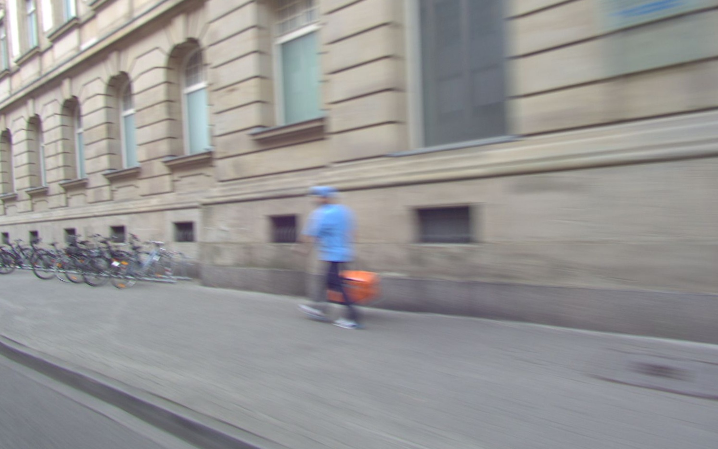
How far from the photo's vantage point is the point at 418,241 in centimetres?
661

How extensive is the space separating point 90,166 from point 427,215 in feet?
41.2

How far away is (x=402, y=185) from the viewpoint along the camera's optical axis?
6.61 meters

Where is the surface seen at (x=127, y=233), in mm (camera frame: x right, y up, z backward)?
(-6436, -249, -12818)

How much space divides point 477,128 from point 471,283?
2.13 metres

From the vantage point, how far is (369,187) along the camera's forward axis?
22.8 ft

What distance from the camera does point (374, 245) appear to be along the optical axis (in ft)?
22.5

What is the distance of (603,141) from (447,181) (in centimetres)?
174

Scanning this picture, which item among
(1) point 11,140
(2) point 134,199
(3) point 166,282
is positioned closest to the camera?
(3) point 166,282

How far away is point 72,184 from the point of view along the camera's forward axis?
597 inches

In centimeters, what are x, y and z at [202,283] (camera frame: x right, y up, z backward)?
(-350, -128, -1042)

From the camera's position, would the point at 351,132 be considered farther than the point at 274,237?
No

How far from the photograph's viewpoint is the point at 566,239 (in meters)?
5.45

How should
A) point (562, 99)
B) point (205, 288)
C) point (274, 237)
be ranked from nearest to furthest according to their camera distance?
point (562, 99)
point (274, 237)
point (205, 288)

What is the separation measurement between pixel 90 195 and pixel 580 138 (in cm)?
1430

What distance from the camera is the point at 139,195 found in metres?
12.9

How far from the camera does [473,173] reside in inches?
238

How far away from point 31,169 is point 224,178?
43.5 feet

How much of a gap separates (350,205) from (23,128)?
18205 mm

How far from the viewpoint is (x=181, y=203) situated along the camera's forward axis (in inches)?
450

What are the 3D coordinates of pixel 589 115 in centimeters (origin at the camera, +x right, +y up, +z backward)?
(250, 116, -555)

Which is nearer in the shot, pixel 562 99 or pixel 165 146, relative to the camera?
pixel 562 99

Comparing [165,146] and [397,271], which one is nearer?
[397,271]
